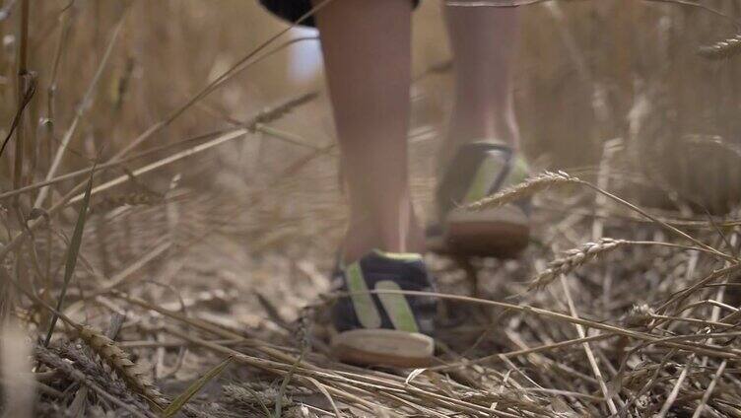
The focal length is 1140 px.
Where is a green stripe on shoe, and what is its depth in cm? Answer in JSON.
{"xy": [362, 298], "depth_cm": 76.5}
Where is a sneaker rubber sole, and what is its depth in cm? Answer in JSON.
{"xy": [383, 348], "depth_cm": 74.3}
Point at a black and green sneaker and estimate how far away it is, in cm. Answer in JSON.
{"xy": [384, 312], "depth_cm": 75.5}
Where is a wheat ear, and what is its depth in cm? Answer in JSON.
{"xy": [524, 189], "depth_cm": 64.6}
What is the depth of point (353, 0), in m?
0.752
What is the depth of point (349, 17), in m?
0.754
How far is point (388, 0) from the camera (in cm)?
75.7
